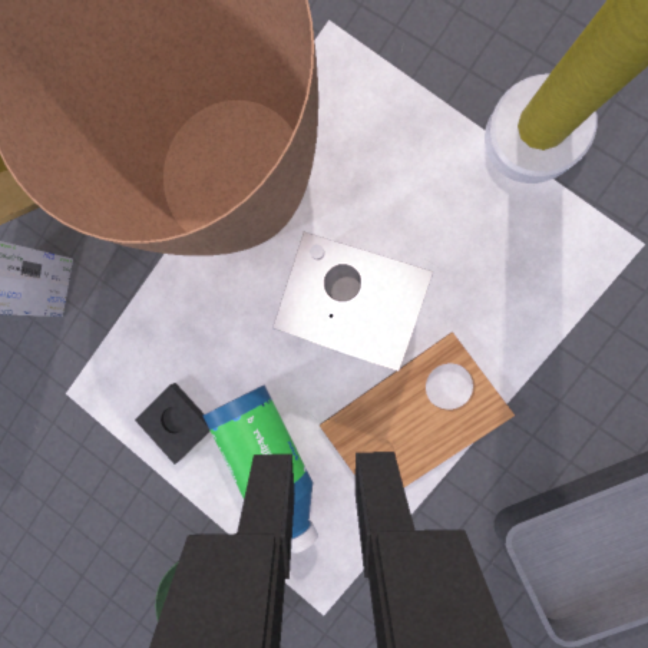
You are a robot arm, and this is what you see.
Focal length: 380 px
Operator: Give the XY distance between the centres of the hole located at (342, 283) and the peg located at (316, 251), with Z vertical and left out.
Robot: 1.2in.
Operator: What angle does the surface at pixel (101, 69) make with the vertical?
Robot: 10°.
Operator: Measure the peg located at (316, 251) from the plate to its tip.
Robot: 0.3in.
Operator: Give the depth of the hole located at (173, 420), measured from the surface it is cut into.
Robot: 0.2in.
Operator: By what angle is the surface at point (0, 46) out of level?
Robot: 88°.
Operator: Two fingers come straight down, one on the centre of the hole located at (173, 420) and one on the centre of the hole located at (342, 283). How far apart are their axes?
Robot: 8.8in.
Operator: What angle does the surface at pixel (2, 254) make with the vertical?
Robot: 0°.
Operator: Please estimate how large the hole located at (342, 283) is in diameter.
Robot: 1.2in.
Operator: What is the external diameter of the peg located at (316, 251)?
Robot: 0.4in.
